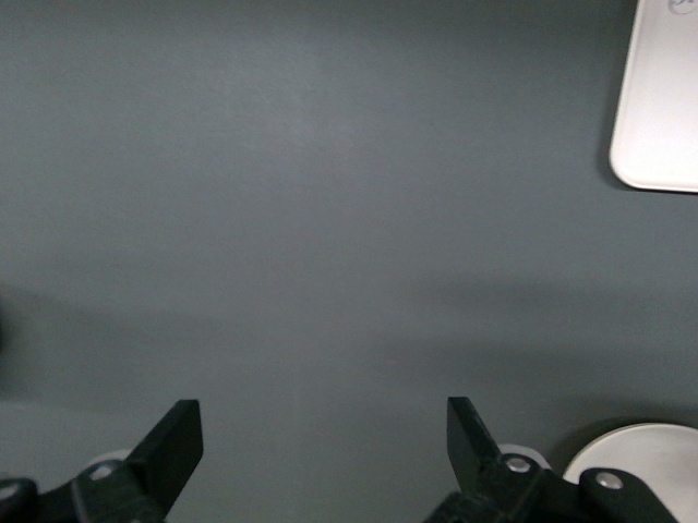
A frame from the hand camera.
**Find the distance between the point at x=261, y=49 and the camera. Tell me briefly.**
Roughly 17.3 in from the viewpoint.

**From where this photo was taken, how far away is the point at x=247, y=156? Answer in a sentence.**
The depth is 18.2 in.

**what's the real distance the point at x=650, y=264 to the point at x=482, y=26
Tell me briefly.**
Best guess: 11.6 in.

